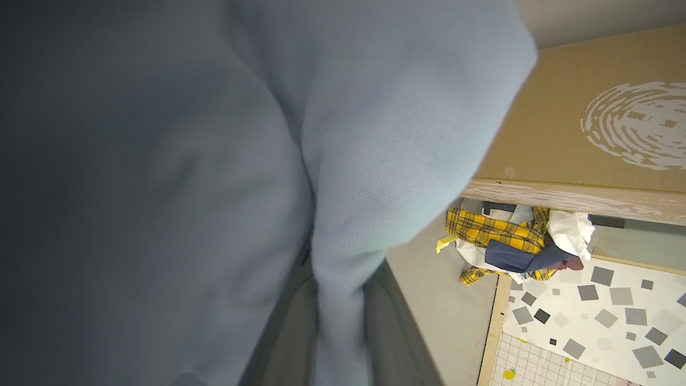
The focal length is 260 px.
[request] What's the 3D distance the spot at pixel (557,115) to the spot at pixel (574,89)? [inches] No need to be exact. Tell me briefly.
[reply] About 2 inches apart.
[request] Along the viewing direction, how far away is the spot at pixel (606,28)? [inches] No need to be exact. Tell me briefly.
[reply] Around 16 inches.
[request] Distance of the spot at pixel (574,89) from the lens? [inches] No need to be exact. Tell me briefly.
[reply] 15 inches or so.
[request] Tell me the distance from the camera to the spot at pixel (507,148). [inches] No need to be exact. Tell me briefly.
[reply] Around 17 inches.
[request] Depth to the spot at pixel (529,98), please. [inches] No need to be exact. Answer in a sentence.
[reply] The camera is 17 inches from the spot at pixel (529,98).
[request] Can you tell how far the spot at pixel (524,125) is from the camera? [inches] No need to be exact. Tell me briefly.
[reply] 17 inches from the camera.
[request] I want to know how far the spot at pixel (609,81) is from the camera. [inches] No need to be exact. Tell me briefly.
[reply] Maybe 14 inches.
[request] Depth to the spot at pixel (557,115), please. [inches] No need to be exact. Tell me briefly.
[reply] 16 inches.
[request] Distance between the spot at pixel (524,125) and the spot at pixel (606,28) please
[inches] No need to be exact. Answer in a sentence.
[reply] It comes to 9 inches.
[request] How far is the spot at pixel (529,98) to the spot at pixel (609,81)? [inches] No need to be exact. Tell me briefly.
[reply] Around 4 inches.
